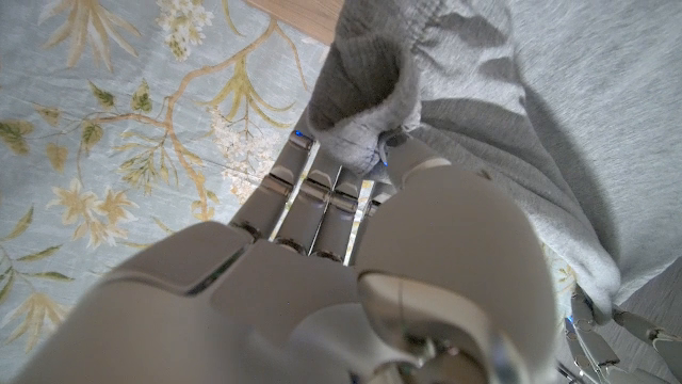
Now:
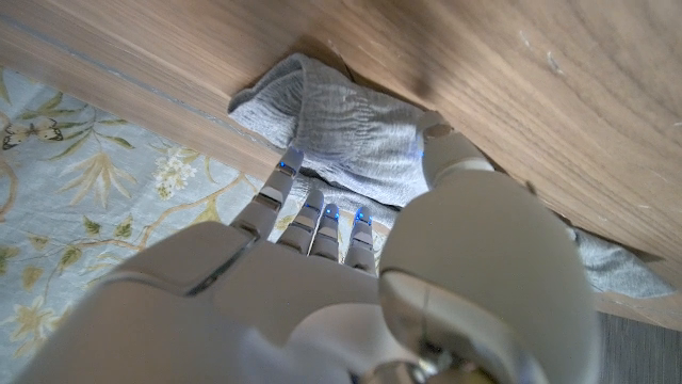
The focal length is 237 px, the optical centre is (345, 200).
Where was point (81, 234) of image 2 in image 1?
[94, 106]
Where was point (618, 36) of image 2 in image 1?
out of view
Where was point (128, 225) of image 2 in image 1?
[145, 95]
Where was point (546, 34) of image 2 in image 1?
out of view
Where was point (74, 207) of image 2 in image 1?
[73, 70]
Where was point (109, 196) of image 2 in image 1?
[111, 55]
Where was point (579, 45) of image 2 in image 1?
out of view
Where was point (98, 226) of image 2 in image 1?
[111, 96]
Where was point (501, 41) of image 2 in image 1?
out of view
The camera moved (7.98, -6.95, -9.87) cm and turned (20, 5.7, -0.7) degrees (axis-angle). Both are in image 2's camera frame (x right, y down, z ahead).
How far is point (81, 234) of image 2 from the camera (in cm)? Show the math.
Same point in image 1: (94, 106)
Lens distortion: small, but non-square pixels can throw off triangulation
Depth by eye ≈ 43.8 cm
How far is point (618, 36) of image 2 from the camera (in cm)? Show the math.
Same point in image 1: out of view, so can't triangulate
Depth by eye ≈ 8.4 cm
